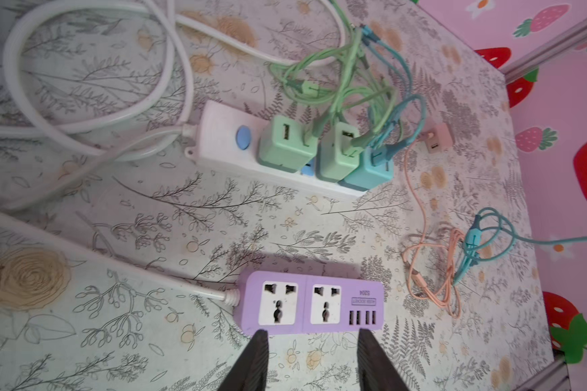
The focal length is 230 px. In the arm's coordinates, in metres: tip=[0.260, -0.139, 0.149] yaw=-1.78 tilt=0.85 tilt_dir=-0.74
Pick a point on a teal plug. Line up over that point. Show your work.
Teal plug: at (367, 176)
Spot straight below the gripper: (250, 303)
Gap right in the picture ≈ 0.098 m
Gap up in the picture ≈ 0.109 m
Picture right, in the arm's axes = (cos(yaw), sin(yaw)) = (cos(-1.78), sin(-1.78)) = (-0.208, -0.978)
Picture up, in the arm's axes = (-sin(yaw), cos(yaw)) = (0.978, -0.208)
Move = gap right · picture right + gap up · picture up = 0.098 · (-0.208, -0.978) + 0.109 · (0.978, -0.208) = (0.086, -0.119) m
Goal = tip + move = (0.260, -0.139) + (0.086, -0.119) = (0.346, -0.258) m
Distance to move = √(0.086² + (-0.119)²) = 0.147 m
Lined up before the move (within 0.02 m)? 0.147 ≥ 0.02, so no
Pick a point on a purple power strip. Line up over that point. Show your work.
Purple power strip: at (358, 301)
Spot straight below the gripper: (250, 303)
Gap right in the picture ≈ 0.115 m
Gap up in the picture ≈ -0.006 m
Picture right, in the arm's axes = (cos(yaw), sin(yaw)) = (cos(-1.78), sin(-1.78)) = (-0.208, -0.978)
Picture up, in the arm's axes = (-sin(yaw), cos(yaw)) = (0.978, -0.208)
Move = gap right · picture right + gap up · picture up = 0.115 · (-0.208, -0.978) + (-0.006) · (0.978, -0.208) = (-0.030, -0.111) m
Goal = tip + move = (0.260, -0.139) + (-0.030, -0.111) = (0.230, -0.250) m
Distance to move = √((-0.030)² + (-0.111)²) = 0.115 m
Lined up before the move (within 0.02 m)? 0.115 ≥ 0.02, so no
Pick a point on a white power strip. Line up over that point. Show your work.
White power strip: at (216, 152)
Spot straight below the gripper: (250, 303)
Gap right in the picture ≈ -0.037 m
Gap up in the picture ≈ 0.117 m
Picture right, in the arm's axes = (cos(yaw), sin(yaw)) = (cos(-1.78), sin(-1.78)) = (-0.208, -0.978)
Picture up, in the arm's axes = (-sin(yaw), cos(yaw)) = (0.978, -0.208)
Move = gap right · picture right + gap up · picture up = -0.037 · (-0.208, -0.978) + 0.117 · (0.978, -0.208) = (0.122, 0.012) m
Goal = tip + move = (0.260, -0.139) + (0.122, 0.012) = (0.382, -0.127) m
Distance to move = √(0.122² + 0.012²) = 0.123 m
Lined up before the move (within 0.02 m)? 0.123 ≥ 0.02, so no
